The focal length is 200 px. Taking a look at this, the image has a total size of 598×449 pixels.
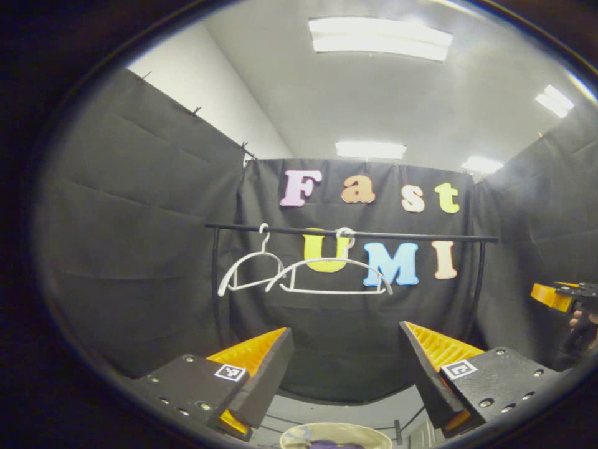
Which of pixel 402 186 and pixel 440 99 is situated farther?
pixel 440 99

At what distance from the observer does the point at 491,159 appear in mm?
2284

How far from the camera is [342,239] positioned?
4.235 ft

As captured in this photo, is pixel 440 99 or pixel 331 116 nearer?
pixel 440 99

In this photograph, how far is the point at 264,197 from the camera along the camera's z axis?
1488 millimetres

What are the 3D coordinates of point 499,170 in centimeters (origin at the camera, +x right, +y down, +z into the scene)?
(126.6, -42.5, 73.5)

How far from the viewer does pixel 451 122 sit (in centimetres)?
191.4

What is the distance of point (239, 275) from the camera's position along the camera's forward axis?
1273 mm

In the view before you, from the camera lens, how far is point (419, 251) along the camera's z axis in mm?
1113

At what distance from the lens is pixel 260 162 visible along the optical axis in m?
1.628

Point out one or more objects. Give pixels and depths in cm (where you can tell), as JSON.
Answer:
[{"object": "hamper", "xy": [338, 432]}, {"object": "black rail", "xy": [351, 234], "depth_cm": 53.2}]

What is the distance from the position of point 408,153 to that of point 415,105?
1395mm

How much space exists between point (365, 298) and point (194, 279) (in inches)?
41.77

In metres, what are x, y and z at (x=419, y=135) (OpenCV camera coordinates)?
(1.882, -1.711, 2.502)

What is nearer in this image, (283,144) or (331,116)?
(331,116)

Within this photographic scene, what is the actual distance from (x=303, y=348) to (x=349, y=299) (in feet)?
1.614

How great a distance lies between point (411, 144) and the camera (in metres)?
2.812

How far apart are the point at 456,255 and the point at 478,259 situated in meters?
0.178
